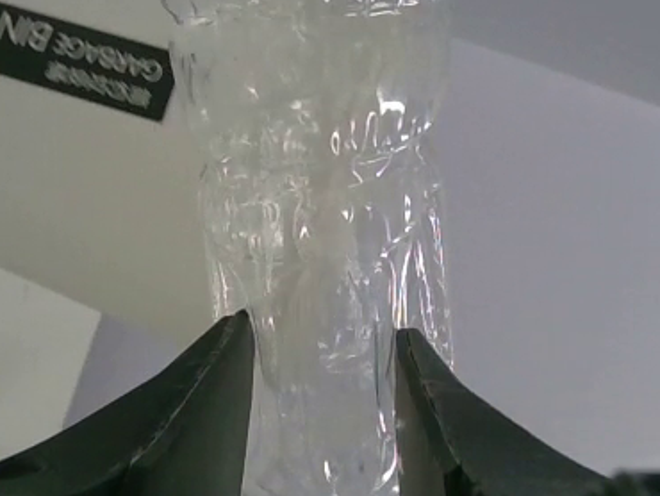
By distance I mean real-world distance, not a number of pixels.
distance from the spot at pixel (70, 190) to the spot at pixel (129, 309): 2.1in
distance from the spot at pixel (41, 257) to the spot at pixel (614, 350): 26.7in
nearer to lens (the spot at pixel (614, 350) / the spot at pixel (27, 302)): The spot at pixel (27, 302)
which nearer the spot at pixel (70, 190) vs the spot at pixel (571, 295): The spot at pixel (70, 190)
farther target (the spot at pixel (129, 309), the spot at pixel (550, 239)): The spot at pixel (550, 239)
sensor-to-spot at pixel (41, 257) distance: 11.1in
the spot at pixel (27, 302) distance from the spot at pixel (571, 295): 22.3in
